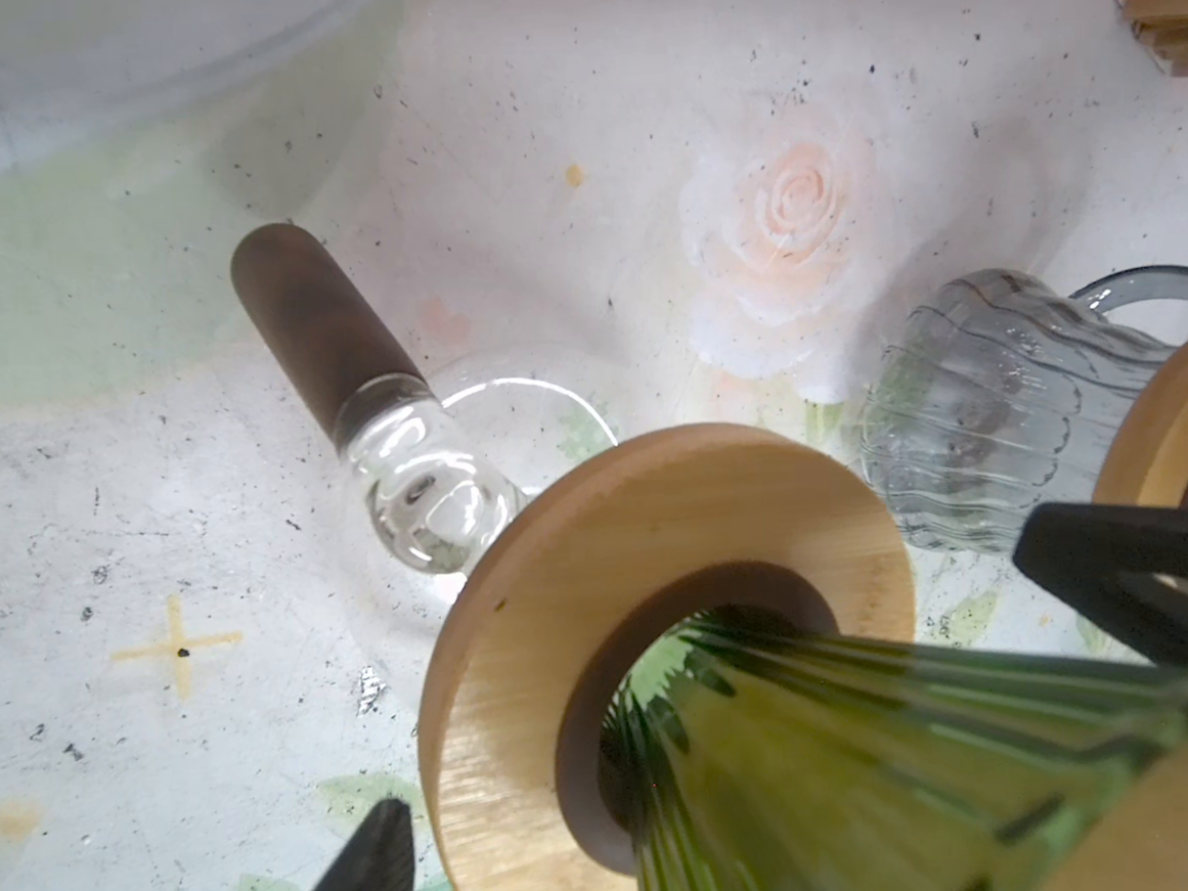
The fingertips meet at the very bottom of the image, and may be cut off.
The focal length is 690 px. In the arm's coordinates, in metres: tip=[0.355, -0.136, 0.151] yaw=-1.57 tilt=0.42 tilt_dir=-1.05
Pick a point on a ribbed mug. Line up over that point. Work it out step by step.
Ribbed mug: pixel (979, 421)
Where the gripper would land: (525, 756)
Offset right in the image ≈ 0.190 m
Offset up in the image ≈ 0.020 m
Image right, in the arm's axes = (cos(yaw), sin(yaw)) = (cos(-1.57), sin(-1.57)) = (0.001, -1.000)
Image up, in the arm's axes = (-sin(yaw), cos(yaw)) = (1.000, 0.001)
Move = offset right × image right + offset up × image up = 0.190 × (0.001, -1.000) + 0.020 × (1.000, 0.001) = (0.020, -0.190) m
New position = tip + move = (0.355, -0.136) + (0.020, -0.190) = (0.375, -0.326) m
Distance to move = √(0.020² + (-0.190)²) = 0.191 m
Lined up already (within 0.02 m)? 0.191 ≥ 0.02, so no
